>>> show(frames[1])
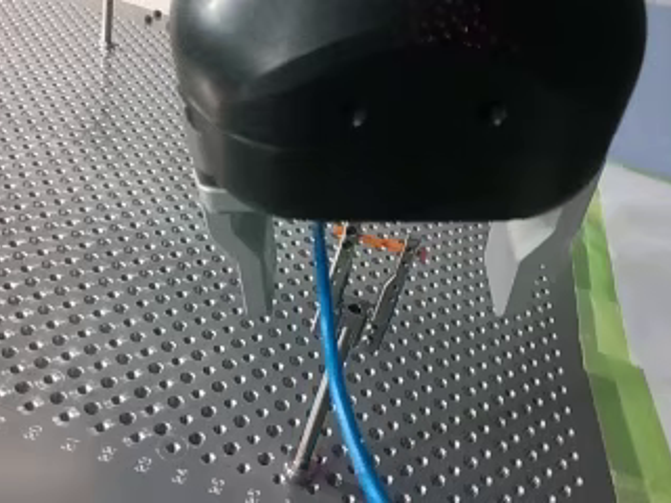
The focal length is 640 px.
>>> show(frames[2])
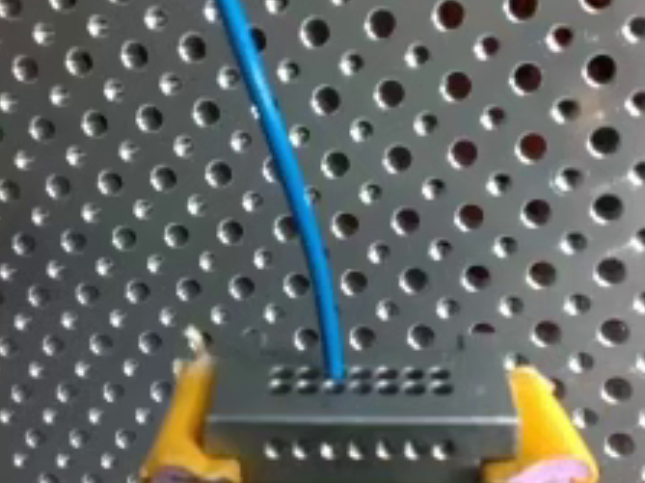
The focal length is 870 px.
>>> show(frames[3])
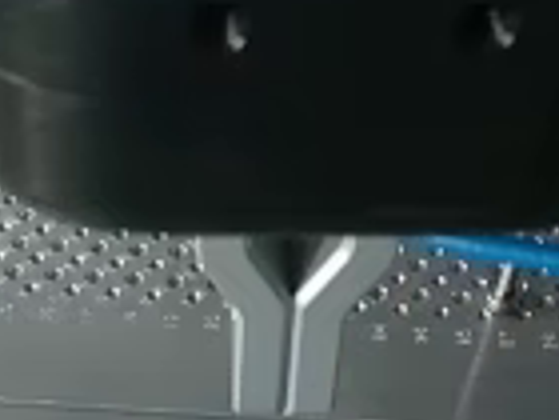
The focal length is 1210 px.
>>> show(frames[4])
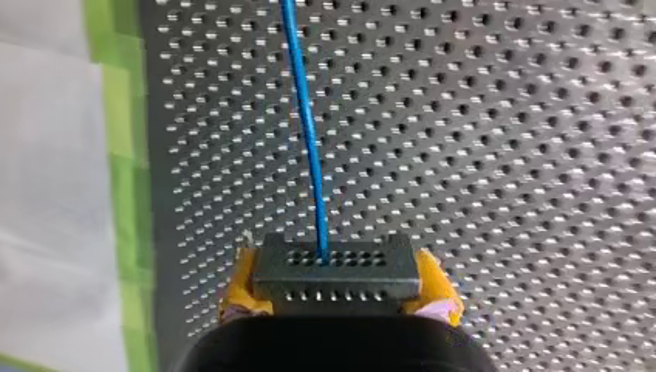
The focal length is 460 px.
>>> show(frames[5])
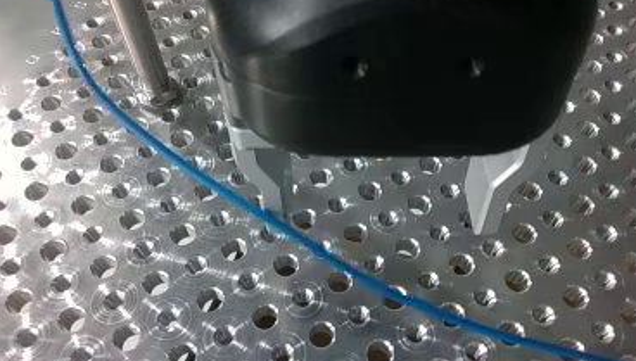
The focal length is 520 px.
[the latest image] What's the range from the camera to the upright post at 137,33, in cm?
20.3 centimeters
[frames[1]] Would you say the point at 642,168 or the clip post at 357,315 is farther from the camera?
The point at 642,168
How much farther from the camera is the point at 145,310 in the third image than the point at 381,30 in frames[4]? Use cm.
25.9 centimeters
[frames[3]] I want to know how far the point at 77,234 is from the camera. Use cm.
61.7 centimeters
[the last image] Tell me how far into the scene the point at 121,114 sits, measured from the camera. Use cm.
22.2 centimeters
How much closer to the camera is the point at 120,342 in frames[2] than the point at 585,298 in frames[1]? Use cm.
24.7 centimeters
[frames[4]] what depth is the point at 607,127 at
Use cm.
31.4 centimeters
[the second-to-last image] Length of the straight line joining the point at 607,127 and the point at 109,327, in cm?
54.7 centimeters
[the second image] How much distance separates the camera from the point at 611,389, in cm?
27.7 centimeters
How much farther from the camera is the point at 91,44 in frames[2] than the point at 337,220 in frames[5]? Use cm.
8.5 centimeters
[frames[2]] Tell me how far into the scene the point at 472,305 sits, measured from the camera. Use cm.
27.7 centimeters
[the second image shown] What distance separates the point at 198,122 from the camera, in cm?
28.2 centimeters
